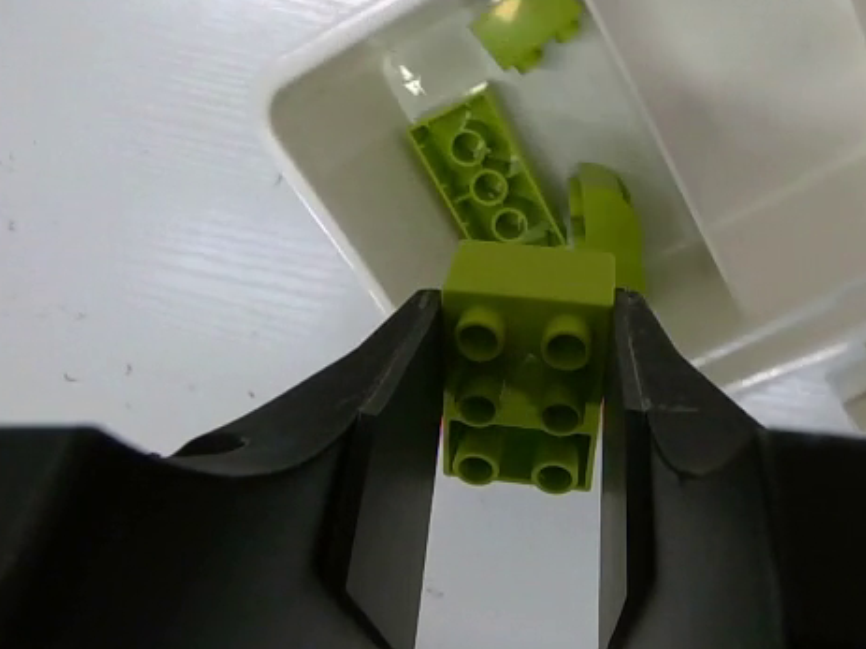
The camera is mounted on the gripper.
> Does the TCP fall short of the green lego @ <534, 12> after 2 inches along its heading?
yes
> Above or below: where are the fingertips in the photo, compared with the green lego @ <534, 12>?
below
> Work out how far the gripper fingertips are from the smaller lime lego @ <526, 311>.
roughly 0.7 inches
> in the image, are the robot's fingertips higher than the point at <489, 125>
no
